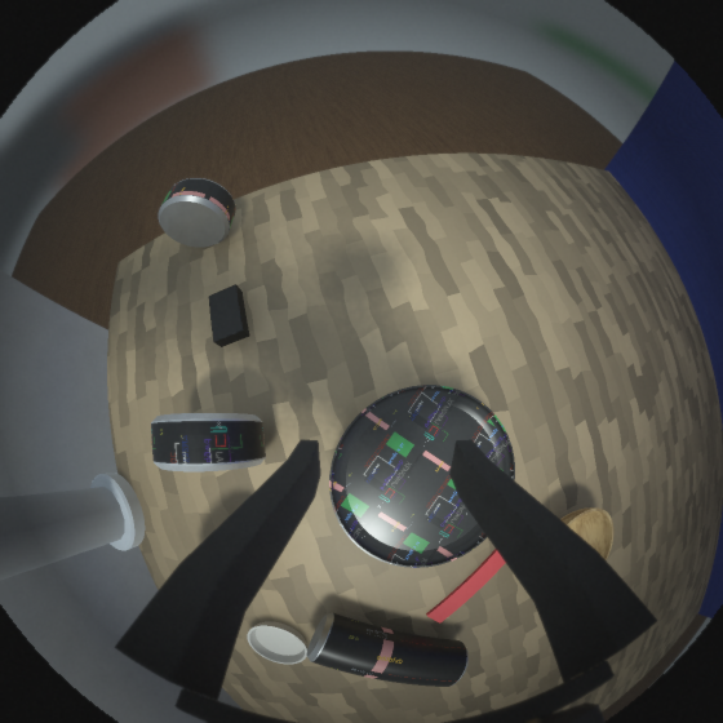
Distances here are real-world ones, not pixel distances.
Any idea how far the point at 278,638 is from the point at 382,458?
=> 222 mm
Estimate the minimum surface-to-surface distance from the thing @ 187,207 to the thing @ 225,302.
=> 70 mm
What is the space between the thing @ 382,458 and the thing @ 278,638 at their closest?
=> 121 mm
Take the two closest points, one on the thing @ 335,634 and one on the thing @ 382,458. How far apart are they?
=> 66 mm
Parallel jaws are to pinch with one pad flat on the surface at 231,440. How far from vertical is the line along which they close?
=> 54 degrees
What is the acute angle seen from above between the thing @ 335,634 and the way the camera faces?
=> 62 degrees
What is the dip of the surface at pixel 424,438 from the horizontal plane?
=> 0 degrees
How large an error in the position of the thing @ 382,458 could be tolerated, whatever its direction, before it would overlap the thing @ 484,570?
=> 26 mm
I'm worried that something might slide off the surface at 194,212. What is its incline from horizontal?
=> 90 degrees
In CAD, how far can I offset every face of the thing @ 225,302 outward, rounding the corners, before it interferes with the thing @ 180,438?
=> 69 mm
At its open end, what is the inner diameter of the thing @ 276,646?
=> 55 mm
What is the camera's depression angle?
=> 76 degrees
